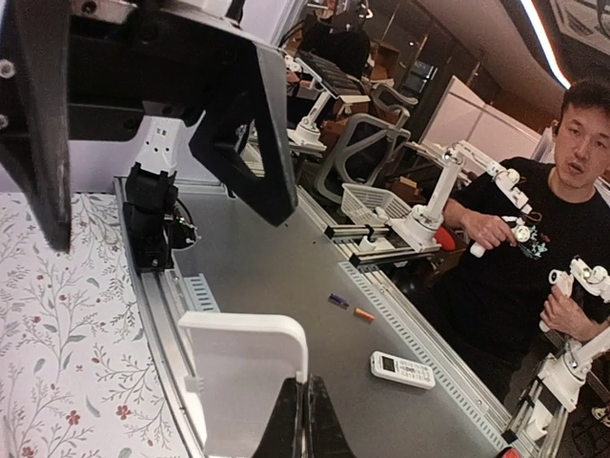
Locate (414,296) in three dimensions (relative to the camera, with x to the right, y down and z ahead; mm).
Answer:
(315, 202, 863)

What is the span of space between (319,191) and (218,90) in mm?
1760

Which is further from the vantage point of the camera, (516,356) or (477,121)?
(477,121)

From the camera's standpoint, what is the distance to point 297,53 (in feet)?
2.170

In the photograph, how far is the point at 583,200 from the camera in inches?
24.13

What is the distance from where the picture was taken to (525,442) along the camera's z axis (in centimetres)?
45.9

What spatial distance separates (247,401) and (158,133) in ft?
1.440

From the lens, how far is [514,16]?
9.213ft

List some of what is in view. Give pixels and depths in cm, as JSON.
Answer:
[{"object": "plate", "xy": [238, 381], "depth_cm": 10.6}, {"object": "person", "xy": [562, 239], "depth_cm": 65.3}, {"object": "grey bench", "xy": [286, 277], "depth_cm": 64.3}]

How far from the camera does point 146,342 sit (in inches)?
15.62

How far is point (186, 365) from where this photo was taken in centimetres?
39.3

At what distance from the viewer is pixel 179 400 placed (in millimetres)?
348

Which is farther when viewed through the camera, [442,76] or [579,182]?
[442,76]

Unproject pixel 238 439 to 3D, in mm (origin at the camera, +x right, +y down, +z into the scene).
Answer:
(-27, 93, 118)

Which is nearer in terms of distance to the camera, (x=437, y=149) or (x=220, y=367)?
(x=220, y=367)

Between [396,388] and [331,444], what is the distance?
51.8 centimetres

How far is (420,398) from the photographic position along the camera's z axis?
49.3cm

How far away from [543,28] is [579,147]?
142.26 inches
